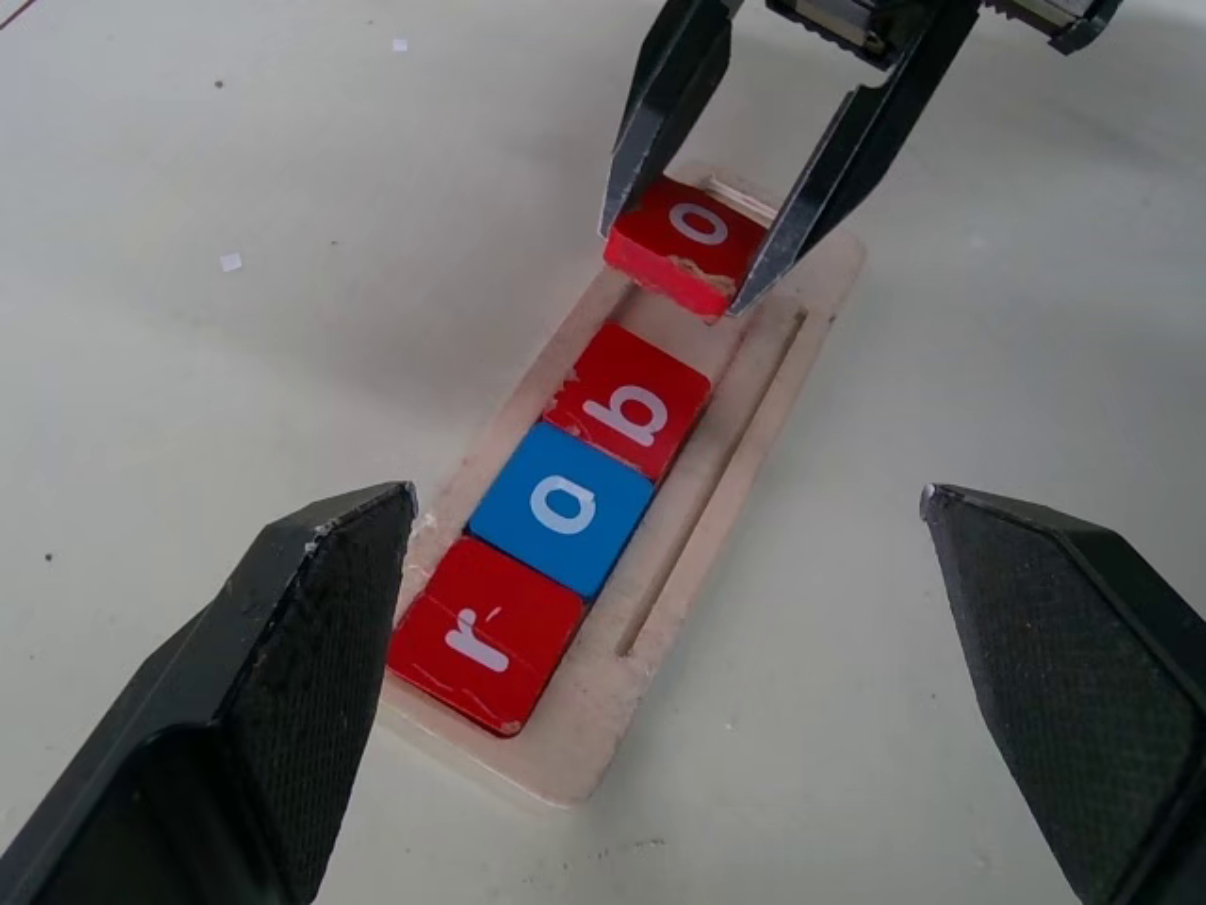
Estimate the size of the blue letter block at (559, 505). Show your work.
Actual size ≈ 3.2 cm
Edge pixels: (502, 472), (624, 542)
Apparent size = sqrt((624 - 502)^2 + (542 - 472)^2) = 141 px
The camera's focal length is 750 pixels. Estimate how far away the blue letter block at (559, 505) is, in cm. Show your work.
Depth = focal length * actual size / apparent size = 750 * 3.2 / 141 = 17.0 cm
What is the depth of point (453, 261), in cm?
19.8
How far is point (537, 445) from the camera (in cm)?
17.2
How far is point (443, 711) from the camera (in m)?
0.150
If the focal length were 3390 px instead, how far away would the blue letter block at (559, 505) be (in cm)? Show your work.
Depth = focal length * actual size / apparent size = 3390 * 3.2 / 141 = 76.9 cm
